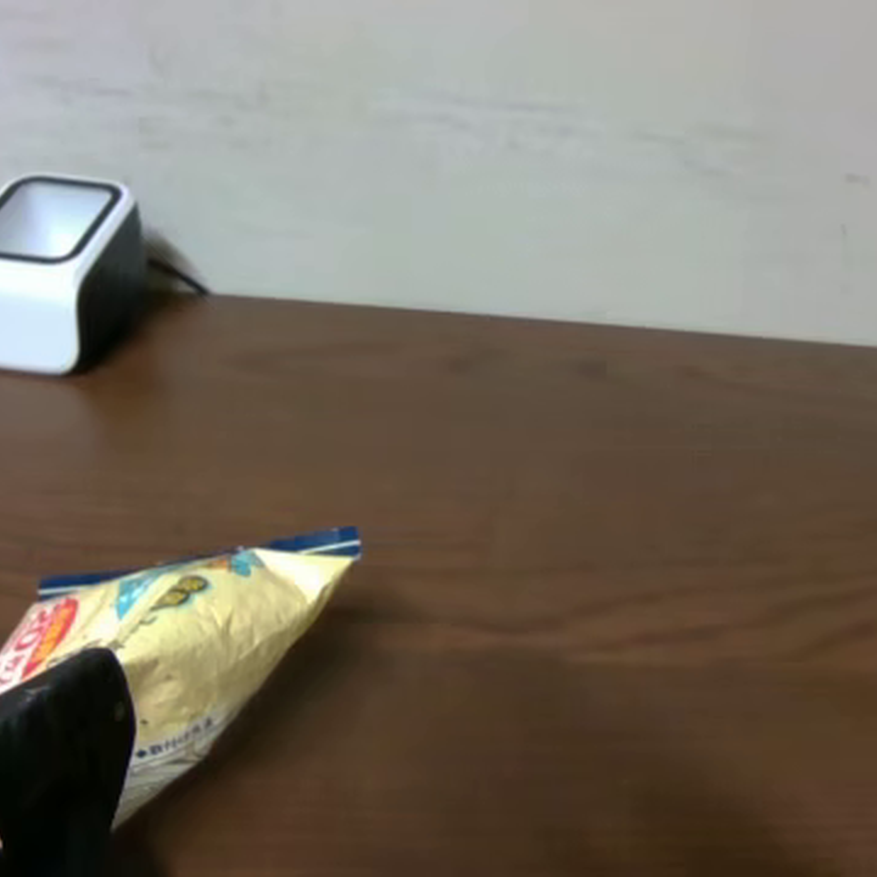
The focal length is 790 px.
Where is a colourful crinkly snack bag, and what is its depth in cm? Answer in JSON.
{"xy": [200, 619], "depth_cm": 22.2}
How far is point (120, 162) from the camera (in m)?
0.54
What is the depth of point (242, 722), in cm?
27.3
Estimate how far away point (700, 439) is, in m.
0.47
